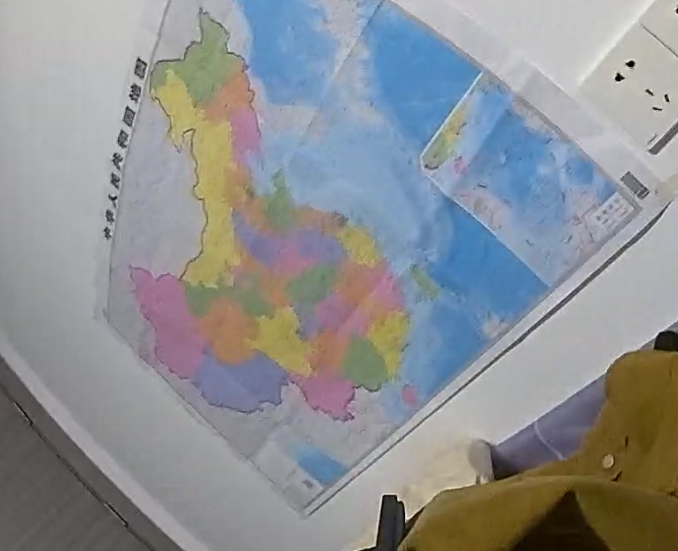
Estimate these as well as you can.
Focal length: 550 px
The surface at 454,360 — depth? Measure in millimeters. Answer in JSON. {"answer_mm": 654}
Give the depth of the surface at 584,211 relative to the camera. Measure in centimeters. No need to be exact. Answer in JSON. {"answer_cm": 48}
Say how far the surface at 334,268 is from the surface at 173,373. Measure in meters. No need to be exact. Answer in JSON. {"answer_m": 0.54}
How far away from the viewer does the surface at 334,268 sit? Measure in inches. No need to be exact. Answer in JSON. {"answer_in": 27}
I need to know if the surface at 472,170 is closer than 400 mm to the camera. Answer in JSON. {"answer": false}
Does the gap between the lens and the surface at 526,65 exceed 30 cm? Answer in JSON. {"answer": true}
